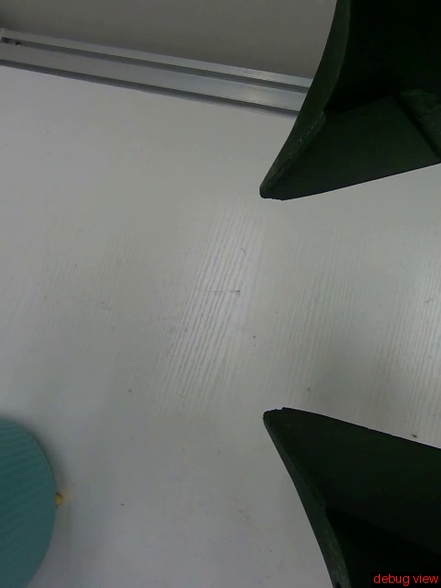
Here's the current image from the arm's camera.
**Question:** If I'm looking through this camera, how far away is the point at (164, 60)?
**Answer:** About 0.399 m from the camera.

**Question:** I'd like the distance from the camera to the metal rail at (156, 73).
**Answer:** I'd say 0.394 m.

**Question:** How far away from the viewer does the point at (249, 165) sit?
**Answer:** I'd estimate 0.342 m.

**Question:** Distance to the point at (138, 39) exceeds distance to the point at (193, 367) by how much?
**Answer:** 0.099 m more distance.

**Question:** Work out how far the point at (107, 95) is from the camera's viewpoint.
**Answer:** Its depth is about 0.376 m.

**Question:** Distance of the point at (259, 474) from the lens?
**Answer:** 0.281 m or so.

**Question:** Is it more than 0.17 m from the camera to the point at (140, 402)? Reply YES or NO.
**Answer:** YES

